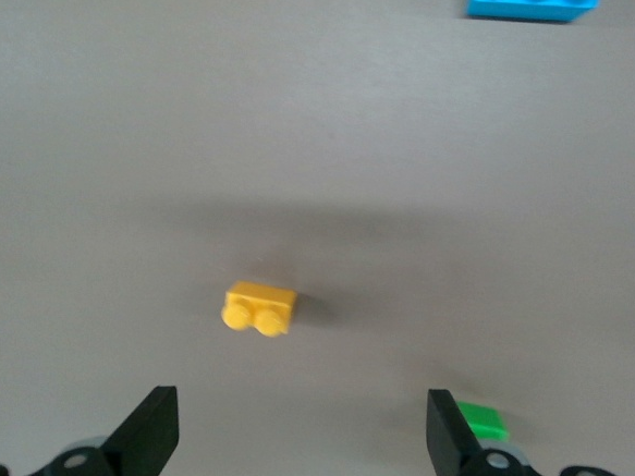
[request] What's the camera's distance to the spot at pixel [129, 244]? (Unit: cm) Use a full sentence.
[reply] The distance between the lens and the spot at pixel [129, 244] is 44.9 centimetres.
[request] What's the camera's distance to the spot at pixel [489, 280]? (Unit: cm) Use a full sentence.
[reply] The distance between the lens and the spot at pixel [489, 280] is 42.1 centimetres.
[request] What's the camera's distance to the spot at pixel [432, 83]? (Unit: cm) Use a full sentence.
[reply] The distance between the lens and the spot at pixel [432, 83] is 38.2 centimetres.
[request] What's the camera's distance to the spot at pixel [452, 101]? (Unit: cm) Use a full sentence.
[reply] The distance between the lens and the spot at pixel [452, 101] is 38.4 centimetres.
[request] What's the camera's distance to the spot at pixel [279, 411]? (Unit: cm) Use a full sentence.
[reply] The distance between the lens and the spot at pixel [279, 411] is 48.2 centimetres.
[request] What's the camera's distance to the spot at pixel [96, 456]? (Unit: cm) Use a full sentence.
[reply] The distance between the lens and the spot at pixel [96, 456] is 10.8 centimetres.
